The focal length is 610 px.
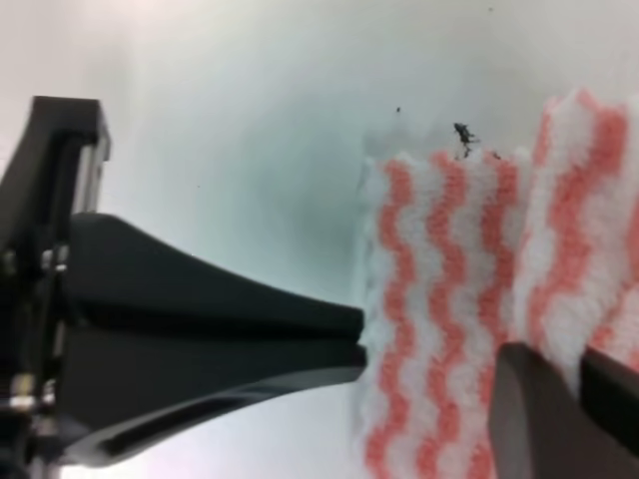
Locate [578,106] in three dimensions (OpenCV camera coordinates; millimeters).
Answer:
(50, -28, 114)

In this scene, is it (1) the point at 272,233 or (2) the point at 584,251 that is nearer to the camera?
(2) the point at 584,251

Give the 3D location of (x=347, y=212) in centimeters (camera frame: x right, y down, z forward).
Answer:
(1.2, -1.3, 18.2)

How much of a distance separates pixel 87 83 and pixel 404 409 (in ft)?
0.497

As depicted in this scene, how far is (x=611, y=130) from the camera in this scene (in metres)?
0.112

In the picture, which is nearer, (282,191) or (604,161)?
(604,161)

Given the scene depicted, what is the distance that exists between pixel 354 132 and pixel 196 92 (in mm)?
55

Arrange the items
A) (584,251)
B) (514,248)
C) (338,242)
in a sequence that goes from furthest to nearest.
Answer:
(338,242) > (514,248) > (584,251)

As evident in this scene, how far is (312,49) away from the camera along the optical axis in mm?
181

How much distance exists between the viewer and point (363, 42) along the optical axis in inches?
6.91

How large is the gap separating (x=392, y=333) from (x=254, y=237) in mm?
62

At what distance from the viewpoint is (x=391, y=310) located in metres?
0.153

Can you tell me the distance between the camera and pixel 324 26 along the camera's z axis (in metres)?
0.179

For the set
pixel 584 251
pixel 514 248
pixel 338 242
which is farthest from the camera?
pixel 338 242

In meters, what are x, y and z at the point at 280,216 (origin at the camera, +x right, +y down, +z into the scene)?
(-0.009, -0.013, 0.191)

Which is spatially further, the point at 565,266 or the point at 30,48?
the point at 30,48

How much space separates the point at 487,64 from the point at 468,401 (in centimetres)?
8.9

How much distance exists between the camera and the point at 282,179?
189 millimetres

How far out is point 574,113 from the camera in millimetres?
114

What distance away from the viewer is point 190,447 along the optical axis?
214mm

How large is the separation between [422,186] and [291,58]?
0.064 m

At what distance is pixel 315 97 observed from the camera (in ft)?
0.598
